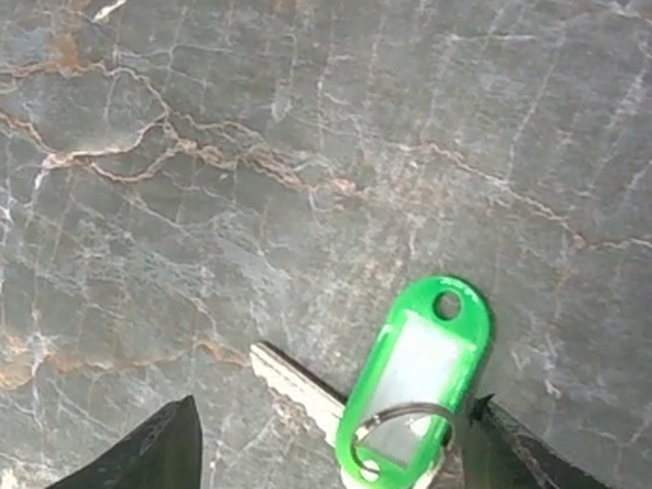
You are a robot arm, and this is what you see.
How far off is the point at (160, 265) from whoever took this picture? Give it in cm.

20.4

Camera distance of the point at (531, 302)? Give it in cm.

16.6

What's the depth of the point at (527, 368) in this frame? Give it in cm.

16.6

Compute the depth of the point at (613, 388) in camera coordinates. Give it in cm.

15.9

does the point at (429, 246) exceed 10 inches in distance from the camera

No.

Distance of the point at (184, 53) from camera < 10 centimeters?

No.

